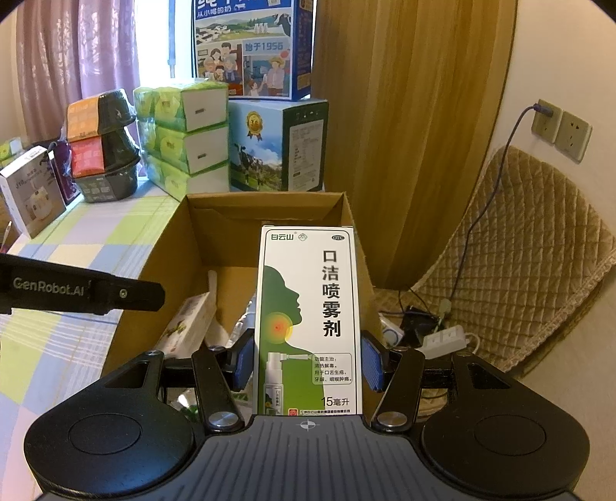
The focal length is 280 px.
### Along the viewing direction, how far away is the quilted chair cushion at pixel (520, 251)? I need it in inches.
19.1

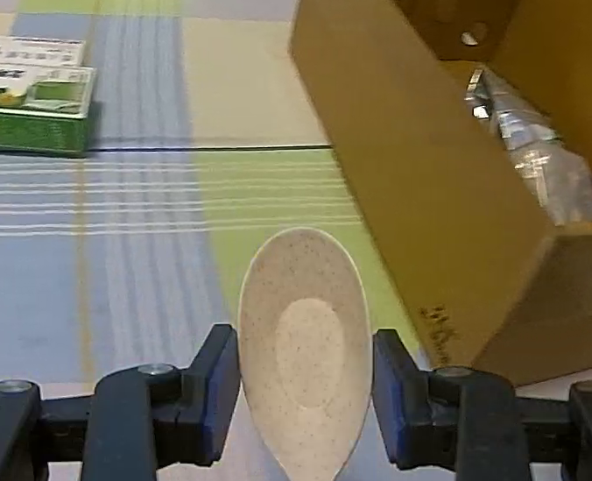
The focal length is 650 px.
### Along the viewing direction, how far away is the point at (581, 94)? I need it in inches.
19.2

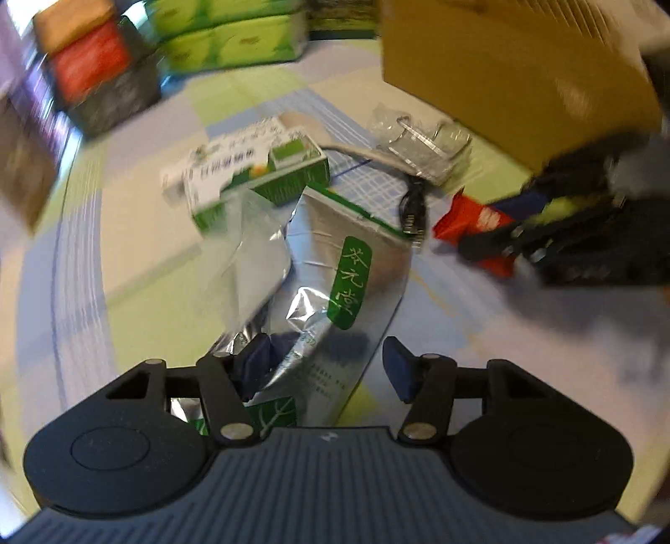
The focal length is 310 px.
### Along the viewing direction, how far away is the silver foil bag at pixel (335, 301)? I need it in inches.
5.5

